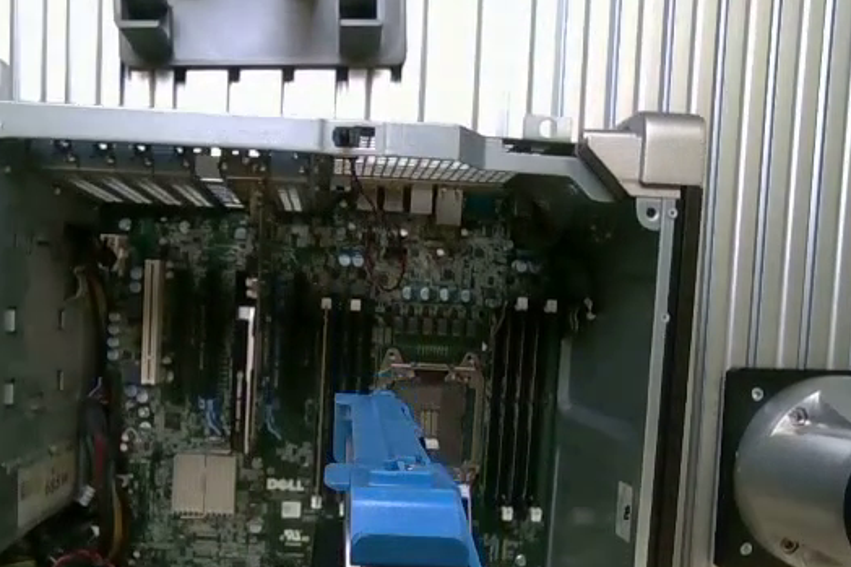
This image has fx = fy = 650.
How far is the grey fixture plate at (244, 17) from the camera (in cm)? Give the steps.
Actual size ≈ 16.9 cm
Opposite edges: (168, 14), (405, 14)
Size in pixels = 405 - 168 = 237 px
Distance from the camera = focal length × actual size / size in pixels = 650 × 16.9 / 237 = 46.4 cm
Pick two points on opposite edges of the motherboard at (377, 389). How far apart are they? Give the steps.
Actual size ≈ 31.2 cm
Opposite edges: (121, 401), (554, 382)
Size in pixels = √((554 - 121)² + (401 - 382)²) = 433 px
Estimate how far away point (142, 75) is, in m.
0.461
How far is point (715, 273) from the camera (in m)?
0.479
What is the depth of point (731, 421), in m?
0.490
